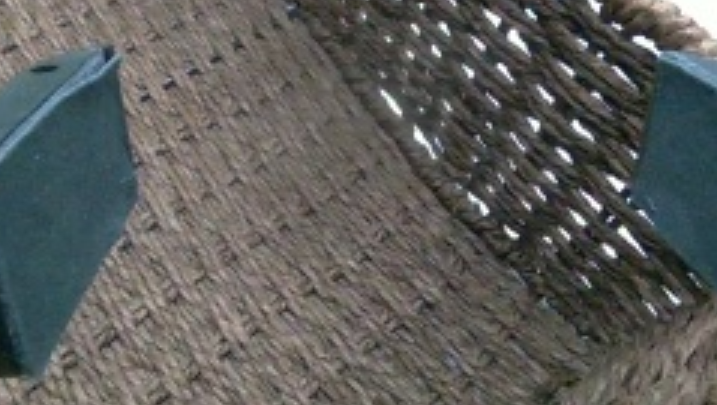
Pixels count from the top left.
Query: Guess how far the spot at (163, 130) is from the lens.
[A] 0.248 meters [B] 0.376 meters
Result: A
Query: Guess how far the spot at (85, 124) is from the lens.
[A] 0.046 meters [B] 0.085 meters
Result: B
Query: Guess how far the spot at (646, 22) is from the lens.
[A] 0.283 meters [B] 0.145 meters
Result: B
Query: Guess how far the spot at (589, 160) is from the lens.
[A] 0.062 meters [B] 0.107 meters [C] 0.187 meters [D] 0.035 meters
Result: C
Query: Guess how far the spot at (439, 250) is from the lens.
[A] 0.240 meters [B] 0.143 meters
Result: A
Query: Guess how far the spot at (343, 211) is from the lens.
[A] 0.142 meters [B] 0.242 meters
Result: B
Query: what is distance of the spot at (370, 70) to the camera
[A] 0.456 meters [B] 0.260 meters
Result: B
